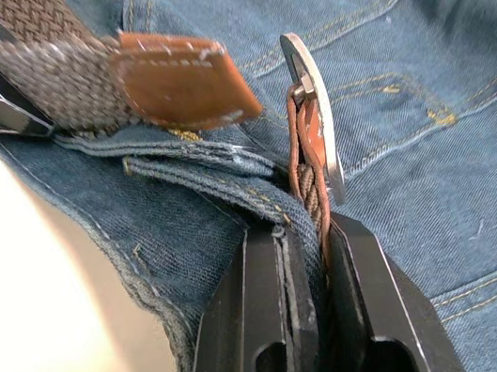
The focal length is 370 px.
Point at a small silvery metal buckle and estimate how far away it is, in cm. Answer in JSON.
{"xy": [305, 74], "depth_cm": 9.7}
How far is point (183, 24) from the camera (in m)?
0.157
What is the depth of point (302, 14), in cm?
20.2
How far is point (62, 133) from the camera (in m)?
0.124
